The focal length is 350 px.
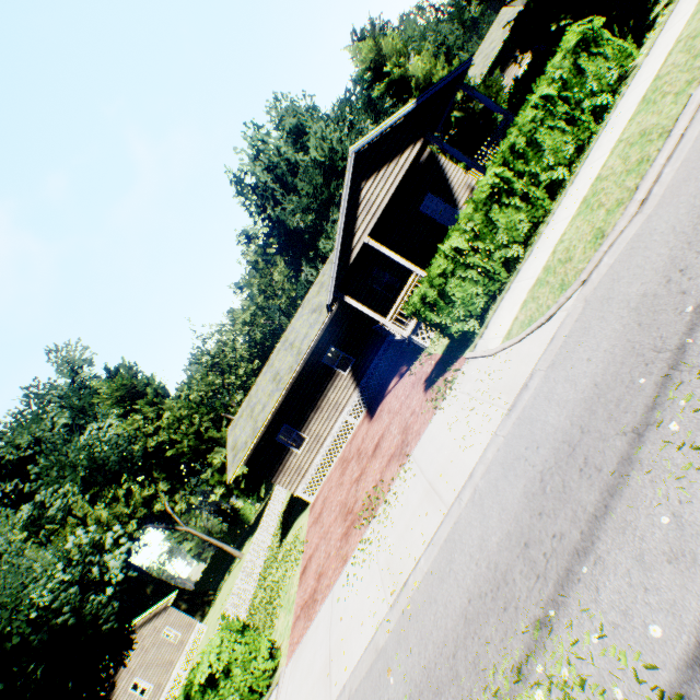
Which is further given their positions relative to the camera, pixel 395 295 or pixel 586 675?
pixel 395 295

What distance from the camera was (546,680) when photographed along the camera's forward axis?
331 centimetres

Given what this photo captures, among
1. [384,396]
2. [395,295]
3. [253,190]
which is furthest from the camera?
[253,190]

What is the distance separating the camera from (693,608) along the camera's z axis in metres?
2.64

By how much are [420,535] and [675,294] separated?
18.4 feet

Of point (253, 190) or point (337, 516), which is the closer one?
point (337, 516)

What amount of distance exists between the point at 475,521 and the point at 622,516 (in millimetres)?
2417

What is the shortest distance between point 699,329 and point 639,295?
49.5 inches

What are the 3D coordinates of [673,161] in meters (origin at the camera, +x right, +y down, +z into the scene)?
(5.51, -3.22, 5.97)

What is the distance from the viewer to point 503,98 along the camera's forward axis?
2044 centimetres

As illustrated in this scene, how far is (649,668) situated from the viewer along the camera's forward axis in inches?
106

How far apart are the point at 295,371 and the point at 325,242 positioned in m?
32.2

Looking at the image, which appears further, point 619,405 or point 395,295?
point 395,295

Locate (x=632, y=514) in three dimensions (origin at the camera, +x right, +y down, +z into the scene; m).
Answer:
(2.75, 1.60, 3.41)

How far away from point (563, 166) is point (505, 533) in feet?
37.0

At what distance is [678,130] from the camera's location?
242 inches

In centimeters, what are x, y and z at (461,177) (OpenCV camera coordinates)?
(617, -957, 1945)

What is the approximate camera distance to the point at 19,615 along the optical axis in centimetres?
858

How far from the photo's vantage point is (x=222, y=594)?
39.0 m

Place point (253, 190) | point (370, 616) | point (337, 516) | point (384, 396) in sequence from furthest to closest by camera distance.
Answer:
point (253, 190), point (384, 396), point (337, 516), point (370, 616)

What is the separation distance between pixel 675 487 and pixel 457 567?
325cm

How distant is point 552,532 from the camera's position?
412 cm

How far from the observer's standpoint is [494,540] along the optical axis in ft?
16.1
